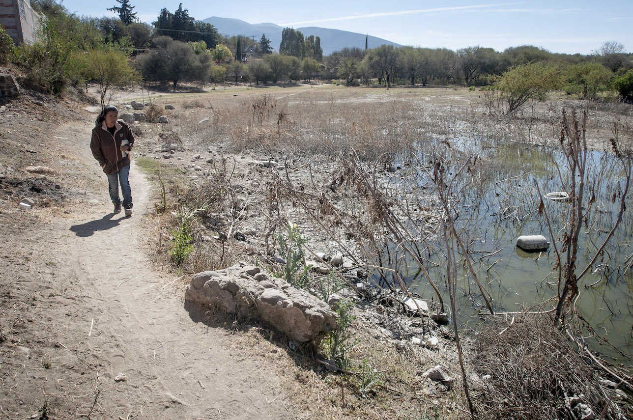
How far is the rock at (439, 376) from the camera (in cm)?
381.4
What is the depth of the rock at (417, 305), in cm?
530.5
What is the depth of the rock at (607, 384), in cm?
377.3
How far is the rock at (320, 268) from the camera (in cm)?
589.1
